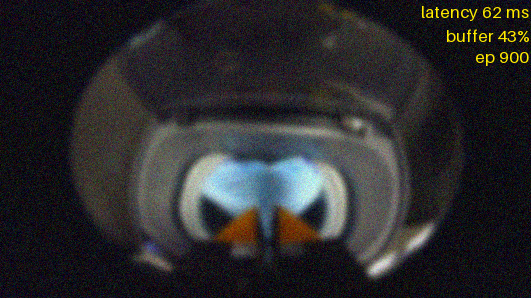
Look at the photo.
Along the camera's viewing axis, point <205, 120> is 146 mm out.
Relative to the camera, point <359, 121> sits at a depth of 116 mm.
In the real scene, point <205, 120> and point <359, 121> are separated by 173 mm, point to point.
